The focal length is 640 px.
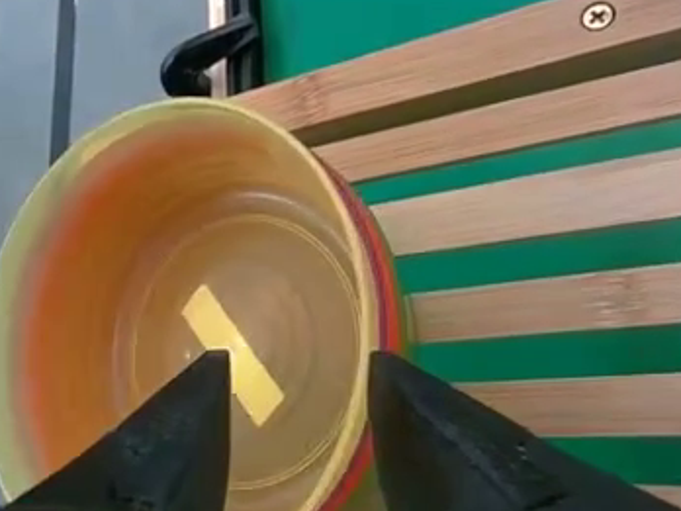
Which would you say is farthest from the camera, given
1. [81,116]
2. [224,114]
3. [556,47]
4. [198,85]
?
[81,116]

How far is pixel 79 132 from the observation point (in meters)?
1.62

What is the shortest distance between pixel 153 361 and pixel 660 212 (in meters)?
0.14

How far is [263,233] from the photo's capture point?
0.18 metres

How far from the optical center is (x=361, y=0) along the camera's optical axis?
15.40 inches

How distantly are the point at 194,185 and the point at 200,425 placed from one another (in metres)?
0.11

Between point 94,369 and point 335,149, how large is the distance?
103mm

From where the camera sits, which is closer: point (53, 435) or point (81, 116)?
point (53, 435)

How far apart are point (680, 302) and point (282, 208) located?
0.329 feet

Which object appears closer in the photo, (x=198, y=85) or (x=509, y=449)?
(x=509, y=449)

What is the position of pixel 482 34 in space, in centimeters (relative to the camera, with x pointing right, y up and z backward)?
(4.1, 6.6, -19.8)

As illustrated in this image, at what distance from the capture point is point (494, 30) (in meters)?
0.20

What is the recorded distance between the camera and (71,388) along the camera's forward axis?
173 millimetres

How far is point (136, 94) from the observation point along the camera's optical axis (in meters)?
1.57

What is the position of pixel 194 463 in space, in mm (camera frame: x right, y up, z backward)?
(-16, -23, -68)

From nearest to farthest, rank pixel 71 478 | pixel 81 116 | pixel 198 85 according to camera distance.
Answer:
pixel 71 478, pixel 198 85, pixel 81 116

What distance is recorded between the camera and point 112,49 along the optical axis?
1628mm

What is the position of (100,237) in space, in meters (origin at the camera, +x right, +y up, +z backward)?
(-0.070, 0.005, -0.176)

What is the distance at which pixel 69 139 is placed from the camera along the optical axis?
1631 millimetres

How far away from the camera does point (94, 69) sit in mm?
1637

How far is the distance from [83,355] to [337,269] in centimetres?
8.0

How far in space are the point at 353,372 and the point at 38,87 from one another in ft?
6.07
